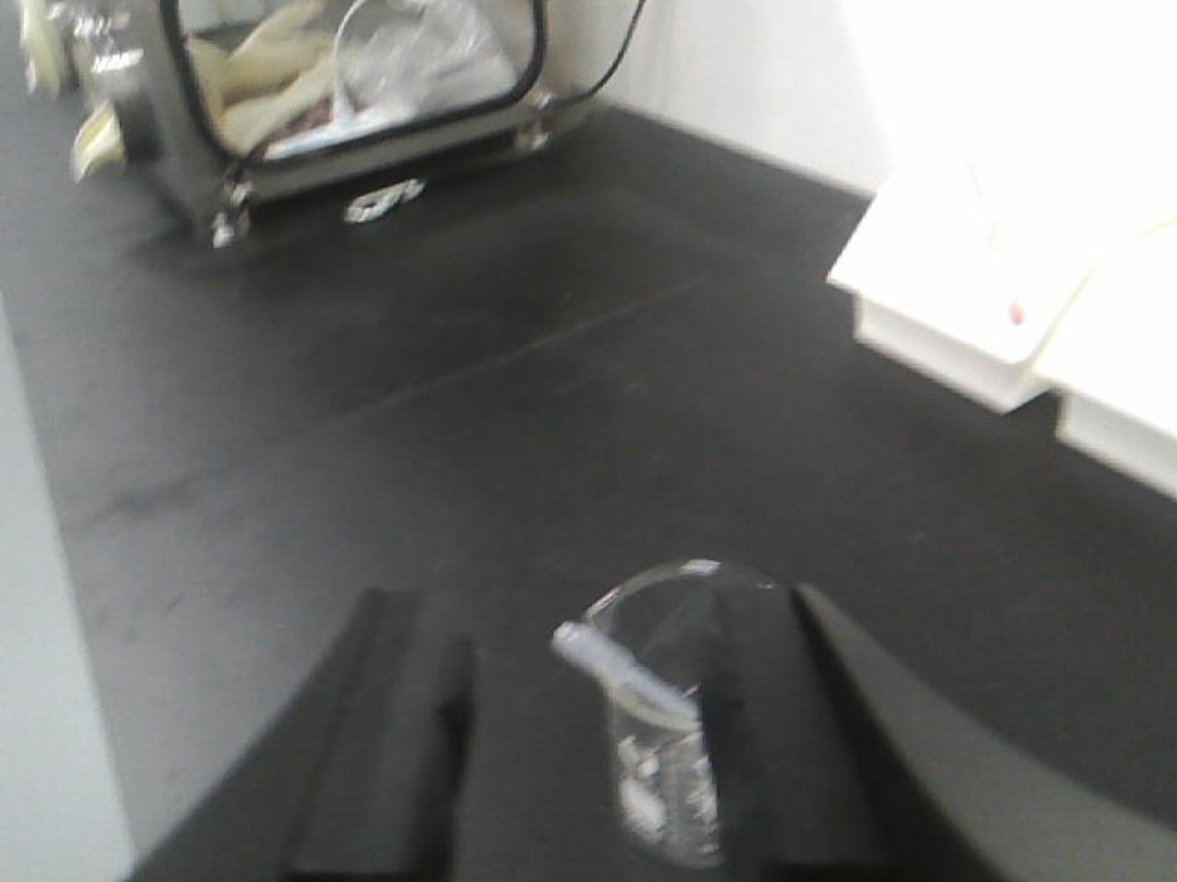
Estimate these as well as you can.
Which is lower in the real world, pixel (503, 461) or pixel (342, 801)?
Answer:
pixel (503, 461)
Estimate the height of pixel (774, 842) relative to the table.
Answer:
0.293 metres
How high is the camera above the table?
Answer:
0.364 metres
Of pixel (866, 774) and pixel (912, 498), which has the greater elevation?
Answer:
pixel (866, 774)
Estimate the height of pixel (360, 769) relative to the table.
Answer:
0.295 metres
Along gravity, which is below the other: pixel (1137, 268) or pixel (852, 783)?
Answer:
pixel (1137, 268)
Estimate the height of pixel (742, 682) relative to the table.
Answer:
0.288 metres
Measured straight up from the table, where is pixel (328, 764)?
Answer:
0.295 metres
